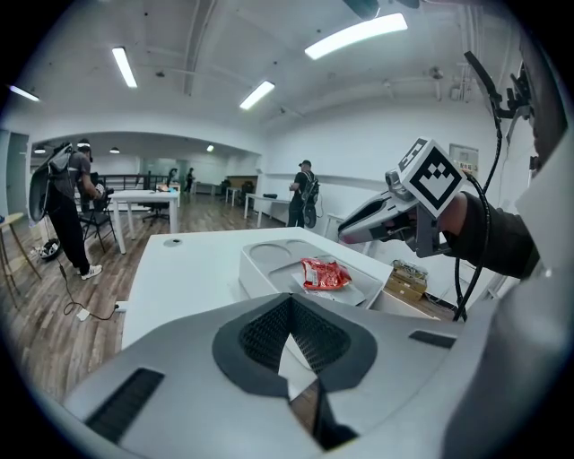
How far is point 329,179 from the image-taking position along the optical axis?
2.68 meters

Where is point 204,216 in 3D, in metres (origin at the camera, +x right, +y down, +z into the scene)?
(-2.235, -0.269, 3.202)

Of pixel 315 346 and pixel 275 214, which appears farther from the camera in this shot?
pixel 275 214

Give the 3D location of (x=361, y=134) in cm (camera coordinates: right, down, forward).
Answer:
(130.4, -166.3, 200.4)

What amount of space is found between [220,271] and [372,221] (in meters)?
0.35

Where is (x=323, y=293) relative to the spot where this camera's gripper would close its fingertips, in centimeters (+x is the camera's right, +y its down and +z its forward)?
(3.9, 3.9, 6.4)

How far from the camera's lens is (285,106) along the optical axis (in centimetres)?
268.2

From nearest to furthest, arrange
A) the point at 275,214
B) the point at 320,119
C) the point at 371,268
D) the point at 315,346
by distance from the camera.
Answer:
the point at 315,346, the point at 371,268, the point at 320,119, the point at 275,214

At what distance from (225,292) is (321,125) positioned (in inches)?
137.20

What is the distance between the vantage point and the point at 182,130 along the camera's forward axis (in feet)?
8.37

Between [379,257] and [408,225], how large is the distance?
2362 millimetres

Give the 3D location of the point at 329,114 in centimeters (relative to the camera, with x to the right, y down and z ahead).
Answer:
(87.4, -246.7, 240.3)

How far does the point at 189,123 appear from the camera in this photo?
2575 millimetres

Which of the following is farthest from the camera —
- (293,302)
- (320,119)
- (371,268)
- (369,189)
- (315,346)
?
(320,119)

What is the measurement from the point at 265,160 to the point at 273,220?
2072mm

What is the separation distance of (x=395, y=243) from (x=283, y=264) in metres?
2.32

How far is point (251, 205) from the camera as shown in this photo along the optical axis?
16.143 feet

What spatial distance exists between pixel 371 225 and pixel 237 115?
15.529 ft

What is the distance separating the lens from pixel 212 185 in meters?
5.16

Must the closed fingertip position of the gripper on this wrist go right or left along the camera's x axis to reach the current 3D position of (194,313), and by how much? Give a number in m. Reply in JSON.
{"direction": "left", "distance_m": 0.171}

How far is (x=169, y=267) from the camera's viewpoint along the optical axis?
264 mm

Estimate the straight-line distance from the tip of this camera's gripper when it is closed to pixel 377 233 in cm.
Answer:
14.2

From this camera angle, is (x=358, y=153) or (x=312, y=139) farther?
(x=312, y=139)

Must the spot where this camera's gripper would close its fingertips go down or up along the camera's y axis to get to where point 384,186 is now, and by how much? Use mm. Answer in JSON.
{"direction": "up", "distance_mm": 721}

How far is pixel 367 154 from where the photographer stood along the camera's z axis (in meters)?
2.00

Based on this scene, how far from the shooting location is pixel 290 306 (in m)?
0.10

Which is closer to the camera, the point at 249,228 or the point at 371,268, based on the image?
the point at 371,268
